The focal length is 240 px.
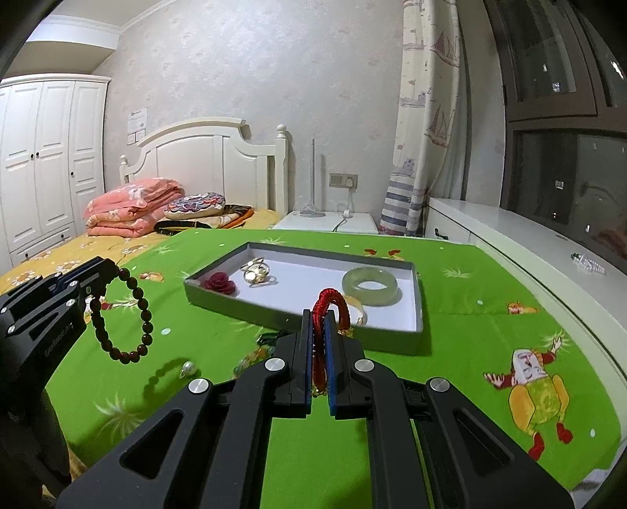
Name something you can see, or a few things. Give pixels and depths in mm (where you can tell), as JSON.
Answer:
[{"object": "white window ledge", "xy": [529, 243]}, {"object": "green cloth", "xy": [470, 313], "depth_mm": 275}, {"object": "grey tray", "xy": [281, 295], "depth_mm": 325}, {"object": "red cord bracelet", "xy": [331, 309]}, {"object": "jade bangle", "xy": [370, 290]}]

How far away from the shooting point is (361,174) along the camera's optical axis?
1422mm

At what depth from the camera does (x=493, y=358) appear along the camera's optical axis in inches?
7.71

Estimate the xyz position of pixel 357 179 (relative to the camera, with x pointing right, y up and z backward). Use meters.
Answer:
(0.264, 0.495, -1.438)

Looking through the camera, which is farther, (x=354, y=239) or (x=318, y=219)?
(x=318, y=219)

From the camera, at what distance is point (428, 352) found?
0.728 ft

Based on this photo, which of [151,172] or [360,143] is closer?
[360,143]

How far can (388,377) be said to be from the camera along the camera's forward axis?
6.5 cm

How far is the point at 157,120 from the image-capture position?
1404 mm

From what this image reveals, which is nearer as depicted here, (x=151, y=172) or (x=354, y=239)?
(x=354, y=239)

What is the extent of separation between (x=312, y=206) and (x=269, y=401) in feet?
4.75

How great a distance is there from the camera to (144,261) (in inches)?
16.55

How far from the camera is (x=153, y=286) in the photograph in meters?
0.34

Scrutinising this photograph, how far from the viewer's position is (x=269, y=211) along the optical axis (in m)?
1.48

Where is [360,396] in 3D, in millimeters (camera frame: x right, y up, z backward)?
(13, -41, -63)

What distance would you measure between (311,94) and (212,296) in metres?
1.45

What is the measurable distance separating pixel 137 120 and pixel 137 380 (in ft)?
7.45

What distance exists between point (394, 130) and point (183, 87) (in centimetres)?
156.3
